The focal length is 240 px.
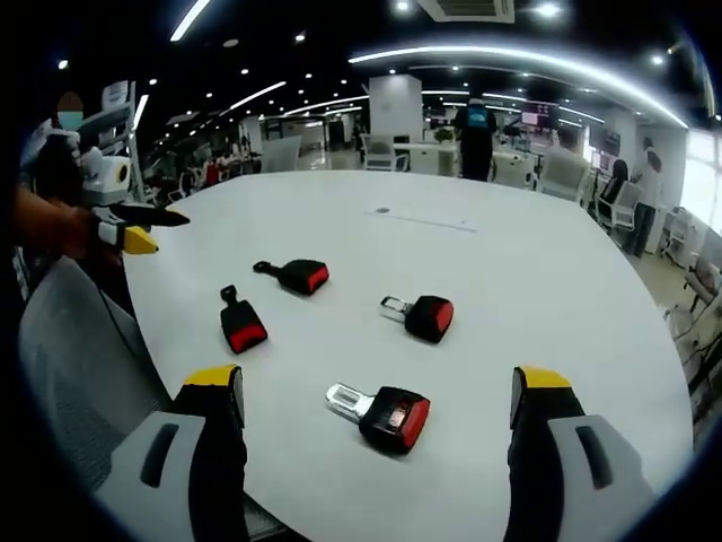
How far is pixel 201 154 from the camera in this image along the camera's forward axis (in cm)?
434.7

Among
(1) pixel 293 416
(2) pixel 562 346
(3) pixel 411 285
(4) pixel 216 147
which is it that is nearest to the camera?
(1) pixel 293 416

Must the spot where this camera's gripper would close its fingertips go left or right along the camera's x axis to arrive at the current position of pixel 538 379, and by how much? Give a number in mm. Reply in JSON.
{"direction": "right", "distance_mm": 53}

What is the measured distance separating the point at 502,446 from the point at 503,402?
4.7 centimetres

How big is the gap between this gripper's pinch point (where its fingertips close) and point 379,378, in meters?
0.104

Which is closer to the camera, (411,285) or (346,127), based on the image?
(411,285)

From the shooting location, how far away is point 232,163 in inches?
159.92

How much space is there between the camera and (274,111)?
5.468 meters

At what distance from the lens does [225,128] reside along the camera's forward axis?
4821mm

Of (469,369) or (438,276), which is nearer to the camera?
(469,369)

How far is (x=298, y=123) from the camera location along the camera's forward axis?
551.6cm

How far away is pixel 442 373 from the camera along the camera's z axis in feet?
0.710

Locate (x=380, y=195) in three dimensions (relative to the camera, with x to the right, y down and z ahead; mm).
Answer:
(42, -251, 812)

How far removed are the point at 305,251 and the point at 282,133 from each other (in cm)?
647.4

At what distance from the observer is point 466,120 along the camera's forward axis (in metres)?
2.228

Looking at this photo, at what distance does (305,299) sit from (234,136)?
22.283 feet

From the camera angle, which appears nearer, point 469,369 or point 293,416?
point 293,416

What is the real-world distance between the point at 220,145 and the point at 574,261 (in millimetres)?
6920

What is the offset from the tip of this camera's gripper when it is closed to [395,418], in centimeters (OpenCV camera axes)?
(1.6, 5.2, 2.9)

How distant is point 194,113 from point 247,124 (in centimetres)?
168.7

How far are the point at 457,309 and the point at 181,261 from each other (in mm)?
632

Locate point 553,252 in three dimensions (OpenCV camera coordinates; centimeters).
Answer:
(41.1, -3.4, 41.6)

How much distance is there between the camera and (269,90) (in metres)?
4.532

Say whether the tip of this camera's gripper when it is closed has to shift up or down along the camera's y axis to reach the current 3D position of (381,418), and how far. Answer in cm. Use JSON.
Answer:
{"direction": "down", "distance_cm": 5.4}

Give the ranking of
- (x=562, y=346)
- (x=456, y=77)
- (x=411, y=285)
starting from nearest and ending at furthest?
(x=562, y=346)
(x=411, y=285)
(x=456, y=77)

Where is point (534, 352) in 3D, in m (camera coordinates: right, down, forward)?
(0.192, 0.099, 0.216)

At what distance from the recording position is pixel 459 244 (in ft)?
1.503
